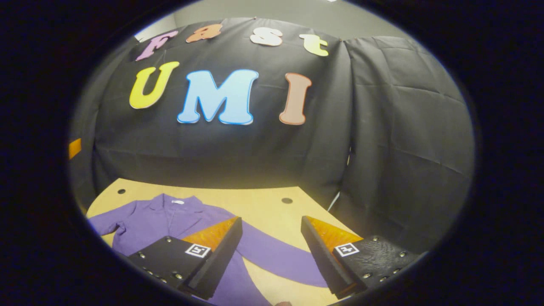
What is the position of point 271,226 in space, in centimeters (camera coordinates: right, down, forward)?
(-0.3, 26.7, 40.2)

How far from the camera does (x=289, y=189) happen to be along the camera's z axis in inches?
27.14

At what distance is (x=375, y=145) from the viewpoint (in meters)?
0.576

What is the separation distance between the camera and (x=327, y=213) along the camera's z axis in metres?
0.486

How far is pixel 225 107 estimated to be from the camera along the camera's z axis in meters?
0.539

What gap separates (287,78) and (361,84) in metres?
0.463

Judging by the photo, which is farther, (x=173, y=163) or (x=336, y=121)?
(x=336, y=121)

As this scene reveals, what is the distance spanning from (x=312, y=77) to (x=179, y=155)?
837mm

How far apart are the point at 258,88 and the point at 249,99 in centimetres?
7.7

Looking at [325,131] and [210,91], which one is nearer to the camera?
[210,91]

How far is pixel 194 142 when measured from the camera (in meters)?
0.549

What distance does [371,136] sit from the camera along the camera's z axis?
589 mm

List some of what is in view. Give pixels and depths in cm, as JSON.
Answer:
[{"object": "tan table", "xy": [264, 204], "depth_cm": 53.9}, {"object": "purple long-sleeved garment", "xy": [170, 219], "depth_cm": 32.3}]

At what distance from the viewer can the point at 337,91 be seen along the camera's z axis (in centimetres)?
65.2

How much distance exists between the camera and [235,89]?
530mm

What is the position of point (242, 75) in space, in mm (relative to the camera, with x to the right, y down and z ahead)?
(-140, -432, 526)

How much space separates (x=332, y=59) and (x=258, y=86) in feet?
1.865

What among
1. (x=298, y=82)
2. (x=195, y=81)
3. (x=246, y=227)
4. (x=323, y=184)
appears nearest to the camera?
(x=246, y=227)
